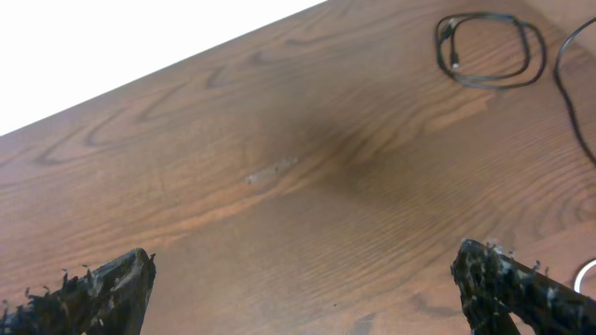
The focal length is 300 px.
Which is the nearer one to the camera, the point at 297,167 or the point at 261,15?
the point at 297,167

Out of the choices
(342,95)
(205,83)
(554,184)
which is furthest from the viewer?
(205,83)

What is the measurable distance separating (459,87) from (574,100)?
147mm

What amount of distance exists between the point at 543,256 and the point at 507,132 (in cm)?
16.7

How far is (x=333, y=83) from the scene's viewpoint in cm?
50.4

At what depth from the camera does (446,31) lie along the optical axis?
51.0 centimetres

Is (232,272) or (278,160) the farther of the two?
(278,160)

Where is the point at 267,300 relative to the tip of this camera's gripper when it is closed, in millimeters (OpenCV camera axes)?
(-34, 131, 277)

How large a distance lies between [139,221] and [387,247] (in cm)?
35.7

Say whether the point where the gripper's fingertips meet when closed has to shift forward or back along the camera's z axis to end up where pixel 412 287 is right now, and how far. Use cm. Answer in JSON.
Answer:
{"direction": "forward", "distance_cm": 25.6}

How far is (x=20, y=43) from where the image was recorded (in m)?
0.47

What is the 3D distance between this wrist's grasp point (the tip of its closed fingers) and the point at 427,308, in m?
0.31

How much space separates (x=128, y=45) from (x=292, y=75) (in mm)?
296

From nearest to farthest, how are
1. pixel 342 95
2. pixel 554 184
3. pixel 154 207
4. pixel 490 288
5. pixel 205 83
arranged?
pixel 490 288 → pixel 554 184 → pixel 154 207 → pixel 342 95 → pixel 205 83

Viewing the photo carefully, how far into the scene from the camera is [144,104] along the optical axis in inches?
21.90

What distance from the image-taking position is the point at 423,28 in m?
0.53

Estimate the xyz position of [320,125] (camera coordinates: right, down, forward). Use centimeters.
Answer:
(4.0, -6.4, 47.1)

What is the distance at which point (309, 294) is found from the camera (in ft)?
1.20

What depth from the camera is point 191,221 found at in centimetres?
43.6

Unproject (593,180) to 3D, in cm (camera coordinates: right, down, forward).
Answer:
(36.7, 1.7, 36.8)

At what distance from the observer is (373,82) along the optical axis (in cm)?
49.1

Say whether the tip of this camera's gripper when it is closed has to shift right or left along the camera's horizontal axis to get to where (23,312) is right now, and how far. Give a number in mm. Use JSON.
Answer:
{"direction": "left", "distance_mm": 53}

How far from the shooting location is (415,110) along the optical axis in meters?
0.46

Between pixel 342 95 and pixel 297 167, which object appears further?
pixel 342 95

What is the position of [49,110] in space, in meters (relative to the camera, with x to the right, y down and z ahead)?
(-0.472, -0.107, 0.575)

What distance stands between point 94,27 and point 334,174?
0.46 meters

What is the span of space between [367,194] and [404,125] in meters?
0.12
